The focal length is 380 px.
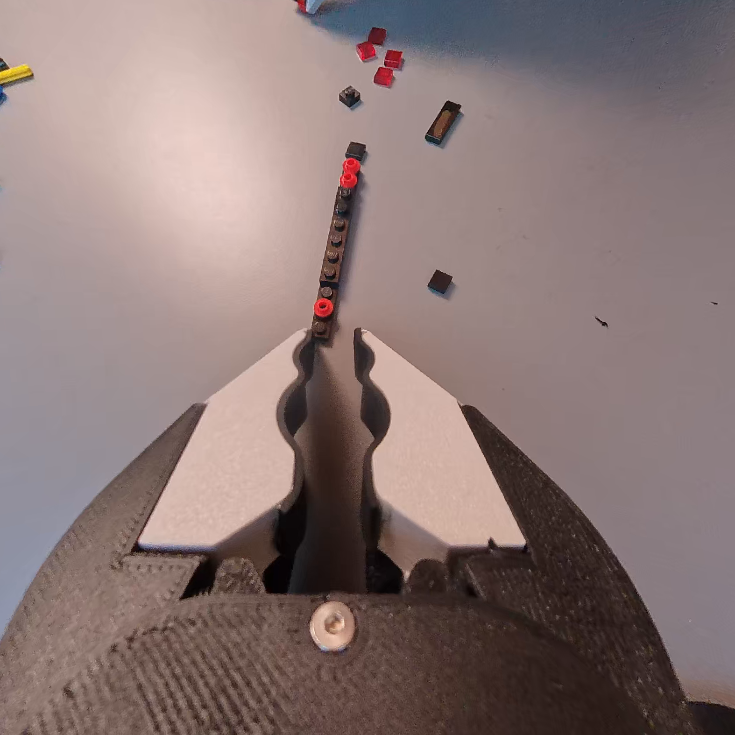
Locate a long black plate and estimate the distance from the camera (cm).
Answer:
(336, 241), 16.4 cm

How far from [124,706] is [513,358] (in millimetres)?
150

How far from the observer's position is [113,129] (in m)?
0.185

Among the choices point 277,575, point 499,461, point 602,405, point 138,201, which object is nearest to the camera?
point 499,461

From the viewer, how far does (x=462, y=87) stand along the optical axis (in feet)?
0.647

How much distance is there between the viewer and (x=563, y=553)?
0.216 ft

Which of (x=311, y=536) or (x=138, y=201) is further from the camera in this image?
(x=138, y=201)

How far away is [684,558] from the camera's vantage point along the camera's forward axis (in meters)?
0.137

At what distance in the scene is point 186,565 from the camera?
0.058 m

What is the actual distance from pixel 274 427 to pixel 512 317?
11.6cm

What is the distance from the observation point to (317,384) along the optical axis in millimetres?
151

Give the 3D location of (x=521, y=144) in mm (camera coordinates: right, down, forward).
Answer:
(72, -106, 187)

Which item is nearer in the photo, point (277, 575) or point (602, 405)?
point (277, 575)

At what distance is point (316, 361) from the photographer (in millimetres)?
154

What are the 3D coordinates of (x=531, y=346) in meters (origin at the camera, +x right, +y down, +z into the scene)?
(0.065, -0.009, 0.158)

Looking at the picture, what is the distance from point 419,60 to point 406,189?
0.082 m

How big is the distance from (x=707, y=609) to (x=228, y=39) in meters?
0.331

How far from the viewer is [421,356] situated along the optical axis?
0.156 metres
